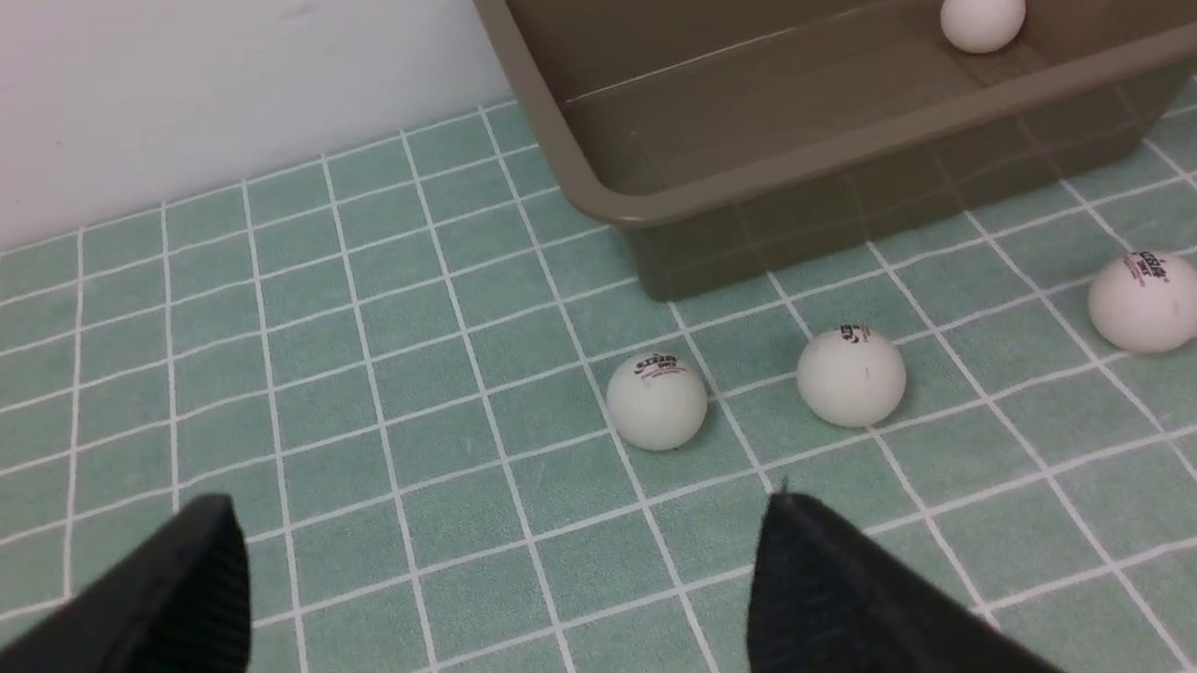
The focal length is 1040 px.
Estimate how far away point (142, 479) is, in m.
0.474
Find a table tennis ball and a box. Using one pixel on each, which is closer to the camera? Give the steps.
Table tennis ball: pixel (1147, 291), depth ~ 39.8 cm
Box: pixel (767, 121), depth ~ 55.3 cm
Compare the depths: 39.8 < 55.3
Closer: table tennis ball
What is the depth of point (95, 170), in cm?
59.0
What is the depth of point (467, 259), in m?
0.531
